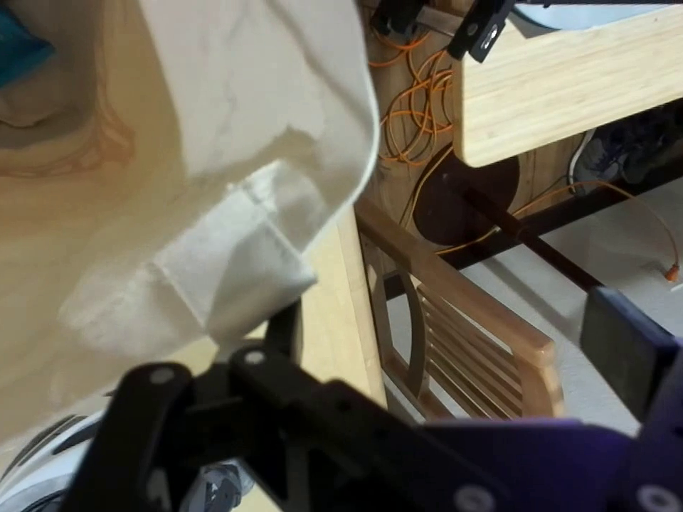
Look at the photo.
Query: Looking at this photo, what's the depth of pixel (537, 139)? Answer in a sentence.
Result: Along the camera's viewing axis, pixel (537, 139) is 515mm out.
Query: Distance of pixel (445, 436) from the lens? Answer in a sentence.
Result: The distance between the lens and pixel (445, 436) is 94mm.
Query: In this picture, how far from the camera is pixel (325, 254)? Answer in a sentence.
Result: Looking through the camera, pixel (325, 254) is about 580mm away.
Query: Tell me the distance between pixel (445, 436) and pixel (390, 58). Tell me briefly.
Result: Straight-line distance, pixel (445, 436) to pixel (390, 58): 1382mm.
Query: What's the z-distance of pixel (106, 326) from the camera? Answer in a sentence.
Result: Seen from the camera, pixel (106, 326) lies at a depth of 148mm.
Query: which of pixel (390, 58) and pixel (495, 305) does the camera see from farther away
Answer in a sentence.
Result: Of pixel (390, 58) and pixel (495, 305), the one farther from the camera is pixel (390, 58).
